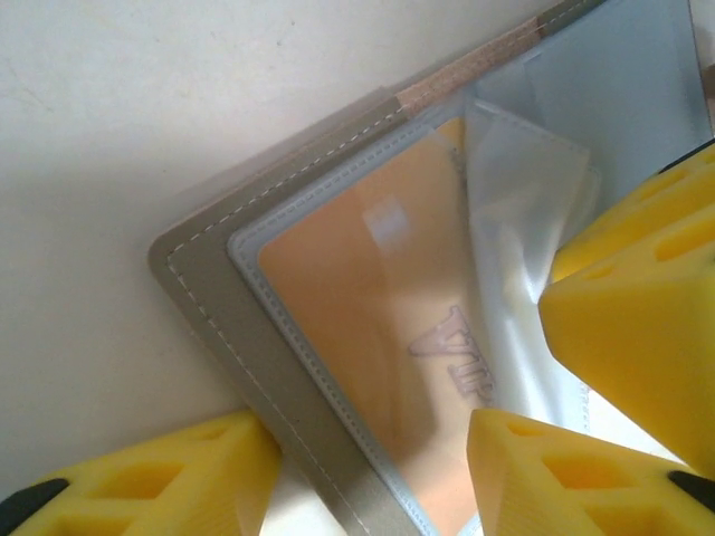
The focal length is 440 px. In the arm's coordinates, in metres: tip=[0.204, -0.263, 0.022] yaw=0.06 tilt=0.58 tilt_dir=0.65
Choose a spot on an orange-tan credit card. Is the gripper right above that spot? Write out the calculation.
Orange-tan credit card: pixel (358, 290)
Spot straight below the gripper: (357, 423)
Error right in the image ≈ 0.001 m
Error up in the image ≈ 0.029 m
Image right, in the arm's axes = (cos(yaw), sin(yaw)) = (cos(0.06), sin(0.06)) = (0.998, 0.060)
Image up, in the arm's axes = (-sin(yaw), cos(yaw)) = (-0.060, 0.998)
Move = error right × image right + error up × image up = 0.001 × (0.998, 0.060) + 0.029 × (-0.060, 0.998) = (-0.001, 0.029) m
Goal = tip + move = (0.204, -0.263) + (-0.001, 0.029) = (0.203, -0.234) m
Length of the move = √((-0.001)² + 0.029²) = 0.029 m
Lined up (within 0.02 m)? 0.029 ≥ 0.02, so no
